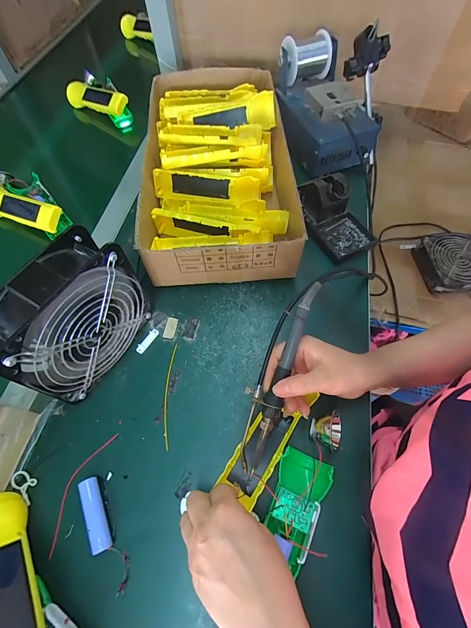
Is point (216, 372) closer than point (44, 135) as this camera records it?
Yes

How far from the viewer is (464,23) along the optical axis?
20.22 inches

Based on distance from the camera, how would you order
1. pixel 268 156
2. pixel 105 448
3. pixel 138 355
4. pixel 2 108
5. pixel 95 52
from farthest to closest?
pixel 95 52
pixel 2 108
pixel 268 156
pixel 138 355
pixel 105 448

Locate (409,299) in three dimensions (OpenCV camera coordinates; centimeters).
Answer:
(37.0, -3.0, 63.1)

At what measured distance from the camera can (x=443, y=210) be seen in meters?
0.799

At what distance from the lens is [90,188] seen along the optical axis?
1123 mm

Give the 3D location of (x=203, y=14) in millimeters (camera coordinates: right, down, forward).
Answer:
(-78, -723, 717)

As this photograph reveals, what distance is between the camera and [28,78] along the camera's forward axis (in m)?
0.783

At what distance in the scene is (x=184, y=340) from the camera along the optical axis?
0.395 meters

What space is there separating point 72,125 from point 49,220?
0.670m

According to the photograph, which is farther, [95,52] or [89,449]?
[95,52]

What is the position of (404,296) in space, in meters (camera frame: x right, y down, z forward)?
(0.361, -0.037, 0.635)

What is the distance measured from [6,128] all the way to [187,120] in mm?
648

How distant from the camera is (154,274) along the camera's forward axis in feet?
1.321

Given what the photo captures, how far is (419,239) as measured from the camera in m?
0.655

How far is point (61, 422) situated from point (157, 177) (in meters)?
0.368

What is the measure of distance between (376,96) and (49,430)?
0.844m

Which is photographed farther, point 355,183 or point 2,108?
point 2,108

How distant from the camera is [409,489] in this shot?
218mm

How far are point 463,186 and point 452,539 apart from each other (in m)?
0.943

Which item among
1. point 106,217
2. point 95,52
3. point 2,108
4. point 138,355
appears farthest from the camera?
point 95,52

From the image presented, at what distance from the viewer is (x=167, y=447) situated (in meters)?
0.335
